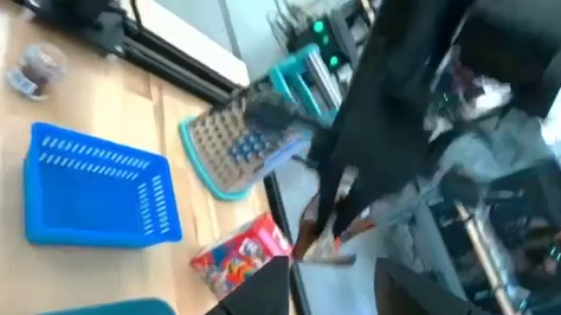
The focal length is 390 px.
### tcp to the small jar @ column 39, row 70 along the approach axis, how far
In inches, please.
About 13.0 inches.

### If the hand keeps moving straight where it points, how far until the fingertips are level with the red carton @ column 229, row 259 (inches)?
About 13.4 inches.

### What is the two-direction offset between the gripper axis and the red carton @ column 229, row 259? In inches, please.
Left by 4.0 inches / down by 7.0 inches.

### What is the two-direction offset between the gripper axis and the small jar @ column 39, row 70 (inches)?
Left by 11.2 inches / up by 2.0 inches.

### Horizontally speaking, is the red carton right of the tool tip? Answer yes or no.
No.

